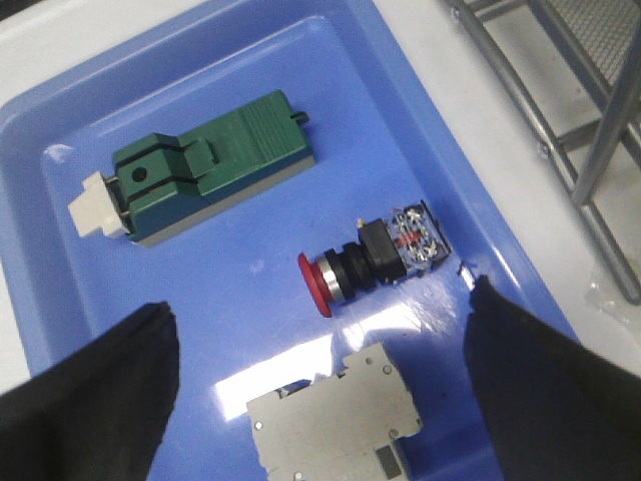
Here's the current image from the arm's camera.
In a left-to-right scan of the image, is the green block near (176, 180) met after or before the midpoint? before
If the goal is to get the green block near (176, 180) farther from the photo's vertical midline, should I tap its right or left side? right
